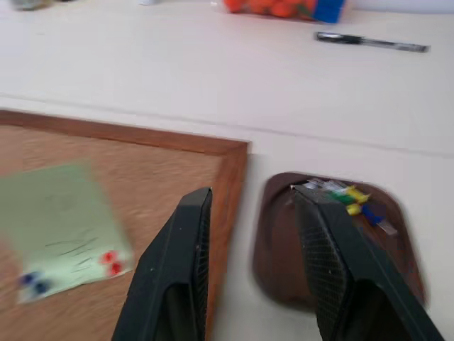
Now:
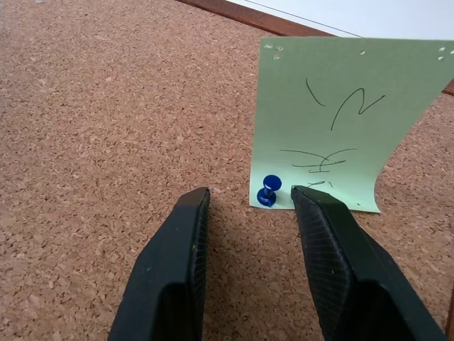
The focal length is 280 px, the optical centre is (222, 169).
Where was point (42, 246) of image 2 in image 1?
out of view
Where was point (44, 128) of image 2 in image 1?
out of view
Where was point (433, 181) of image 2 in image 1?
hidden
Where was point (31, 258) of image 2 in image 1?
out of view
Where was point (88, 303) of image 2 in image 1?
out of view
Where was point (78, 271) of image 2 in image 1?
out of view
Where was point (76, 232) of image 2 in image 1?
out of view
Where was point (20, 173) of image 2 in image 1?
out of view
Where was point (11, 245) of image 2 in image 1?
out of view
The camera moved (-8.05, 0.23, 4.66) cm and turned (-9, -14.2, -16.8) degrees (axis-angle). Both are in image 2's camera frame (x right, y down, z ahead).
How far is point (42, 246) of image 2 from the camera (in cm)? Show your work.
Same point in image 1: out of view, so can't triangulate
Depth by eye ≈ 9.7 cm
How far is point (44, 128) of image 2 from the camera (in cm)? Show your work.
Same point in image 1: out of view, so can't triangulate
Depth by eye ≈ 13.0 cm
